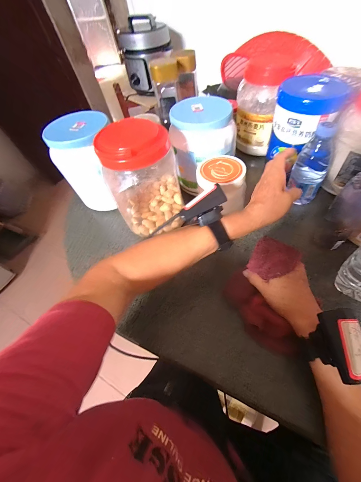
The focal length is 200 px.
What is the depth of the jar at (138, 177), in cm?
38.7
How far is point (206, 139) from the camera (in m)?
0.383
